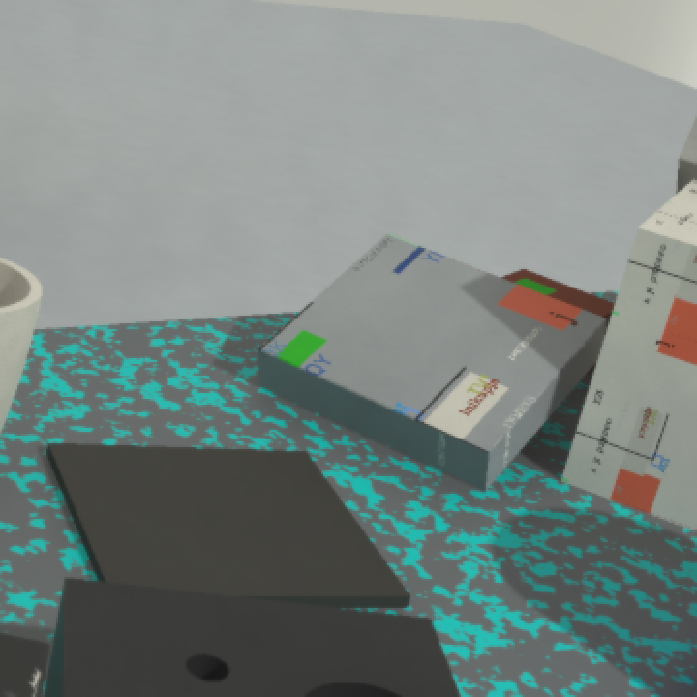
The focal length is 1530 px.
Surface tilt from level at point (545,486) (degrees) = 0
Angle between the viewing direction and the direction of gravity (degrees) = 69
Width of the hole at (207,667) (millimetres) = 9
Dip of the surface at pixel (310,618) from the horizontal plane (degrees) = 0
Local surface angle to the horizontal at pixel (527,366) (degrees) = 22
